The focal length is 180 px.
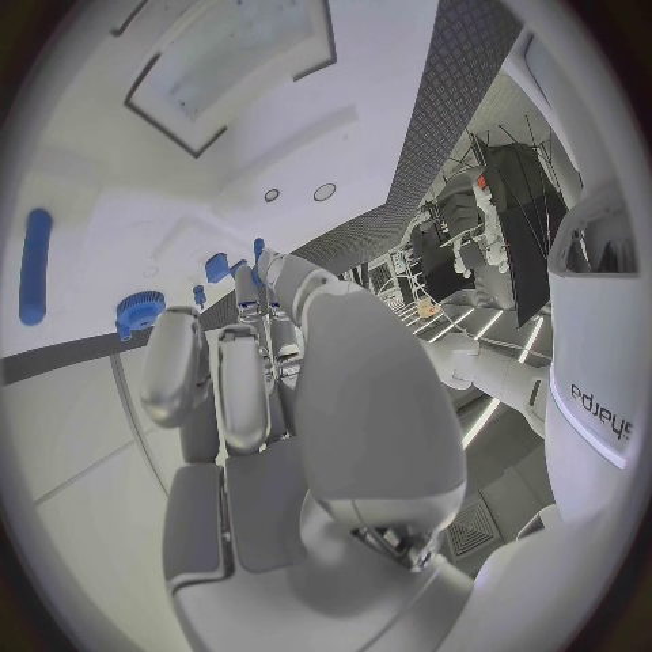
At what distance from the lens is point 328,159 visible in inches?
4.70

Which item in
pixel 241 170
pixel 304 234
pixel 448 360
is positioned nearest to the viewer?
pixel 241 170

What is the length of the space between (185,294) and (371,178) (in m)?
0.26

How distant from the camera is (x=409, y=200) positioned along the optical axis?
258mm

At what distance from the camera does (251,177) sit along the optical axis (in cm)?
10.5

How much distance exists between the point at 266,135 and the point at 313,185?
67 millimetres

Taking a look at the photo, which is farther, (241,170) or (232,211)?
(232,211)

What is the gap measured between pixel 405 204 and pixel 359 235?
10.1 centimetres

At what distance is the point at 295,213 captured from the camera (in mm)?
174

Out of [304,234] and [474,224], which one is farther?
[474,224]

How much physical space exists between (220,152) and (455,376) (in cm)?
53.7

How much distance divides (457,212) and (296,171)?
1.62 m

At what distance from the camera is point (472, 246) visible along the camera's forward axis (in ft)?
4.94

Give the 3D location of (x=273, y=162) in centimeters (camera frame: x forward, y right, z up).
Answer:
(10.1, -3.1, 8.7)

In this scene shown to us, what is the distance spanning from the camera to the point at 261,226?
16.6 centimetres

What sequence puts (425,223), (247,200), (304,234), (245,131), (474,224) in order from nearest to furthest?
(245,131) → (247,200) → (304,234) → (474,224) → (425,223)

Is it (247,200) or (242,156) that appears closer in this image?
(242,156)

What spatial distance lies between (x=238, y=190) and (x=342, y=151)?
0.271 ft

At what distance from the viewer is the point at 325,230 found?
246 mm

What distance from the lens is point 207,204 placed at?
106 millimetres

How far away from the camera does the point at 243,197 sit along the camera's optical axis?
11.9 cm

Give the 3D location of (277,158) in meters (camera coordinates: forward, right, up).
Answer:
(0.100, -0.028, 0.088)

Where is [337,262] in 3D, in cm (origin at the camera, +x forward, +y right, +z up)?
(46.7, 4.6, 13.2)
